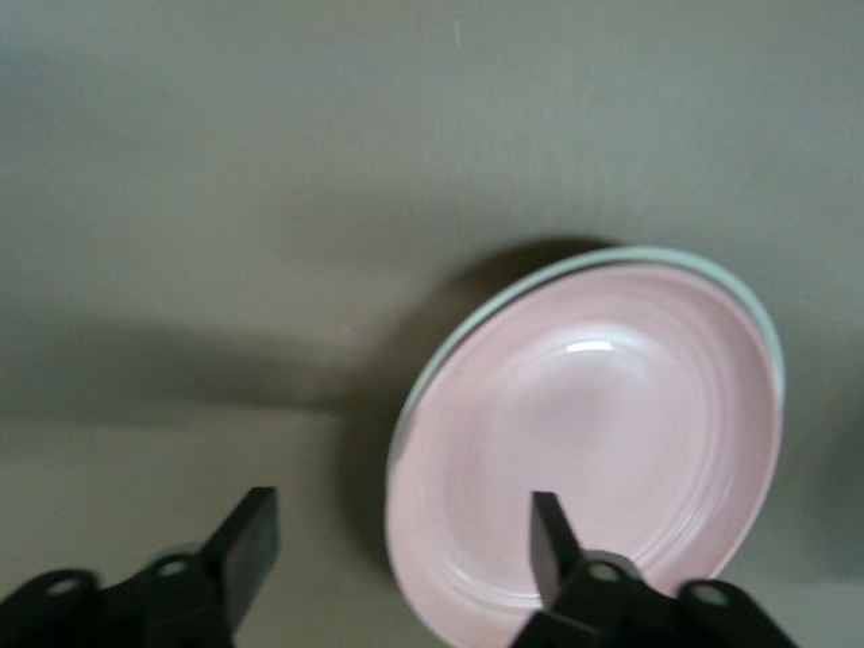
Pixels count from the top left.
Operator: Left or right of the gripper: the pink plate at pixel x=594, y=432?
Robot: right
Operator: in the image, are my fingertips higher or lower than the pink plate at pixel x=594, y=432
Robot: lower
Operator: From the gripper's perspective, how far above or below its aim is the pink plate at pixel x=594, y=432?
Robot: up 1.0 cm
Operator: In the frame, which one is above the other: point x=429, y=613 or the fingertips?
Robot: the fingertips
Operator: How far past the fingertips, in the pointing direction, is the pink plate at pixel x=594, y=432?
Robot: ~7.0 cm
